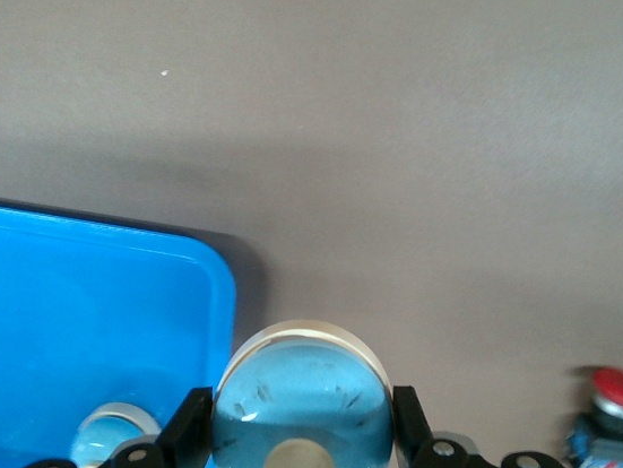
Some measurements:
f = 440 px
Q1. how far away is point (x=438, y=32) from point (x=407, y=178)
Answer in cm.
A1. 9.1

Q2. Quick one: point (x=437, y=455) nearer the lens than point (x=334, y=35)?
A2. yes

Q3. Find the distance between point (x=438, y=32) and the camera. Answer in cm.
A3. 26.8

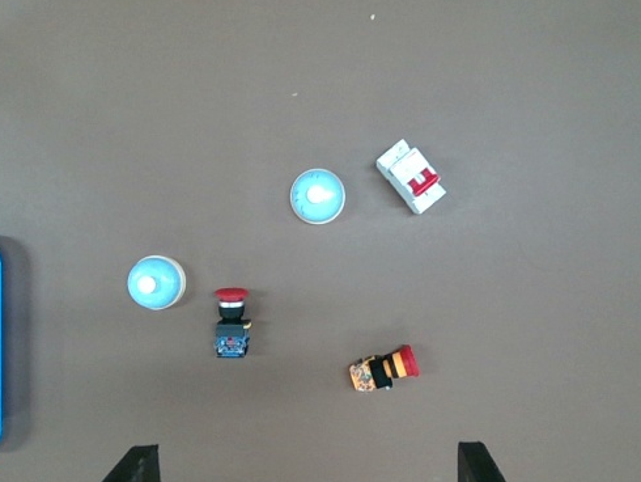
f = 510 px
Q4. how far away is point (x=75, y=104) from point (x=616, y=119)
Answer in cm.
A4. 63.9

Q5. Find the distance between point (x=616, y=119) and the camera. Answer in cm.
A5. 58.5

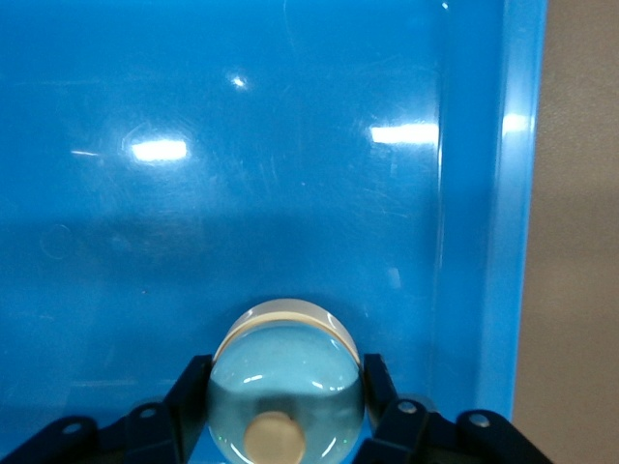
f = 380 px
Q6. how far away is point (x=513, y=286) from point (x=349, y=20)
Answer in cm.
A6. 12.2

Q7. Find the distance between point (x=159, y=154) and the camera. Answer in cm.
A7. 16.3

